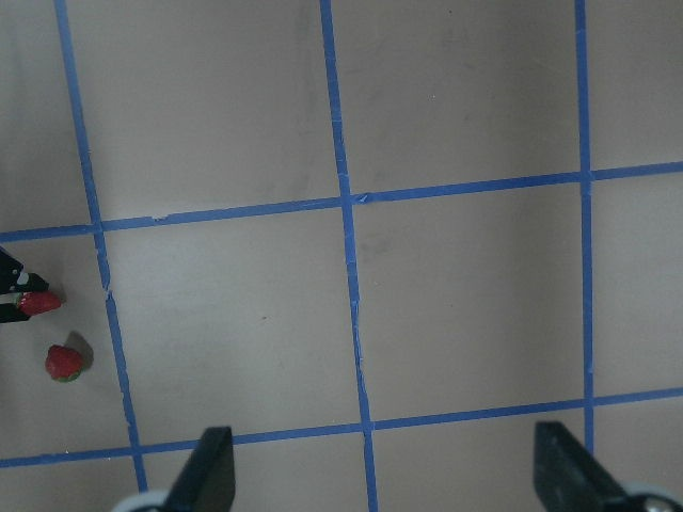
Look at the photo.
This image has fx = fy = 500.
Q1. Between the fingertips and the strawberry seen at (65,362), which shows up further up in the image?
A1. the strawberry seen at (65,362)

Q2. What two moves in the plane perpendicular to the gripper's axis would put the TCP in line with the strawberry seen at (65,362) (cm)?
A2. left by 28.4, down by 7.6

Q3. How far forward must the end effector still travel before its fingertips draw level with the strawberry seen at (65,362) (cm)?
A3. 30.8

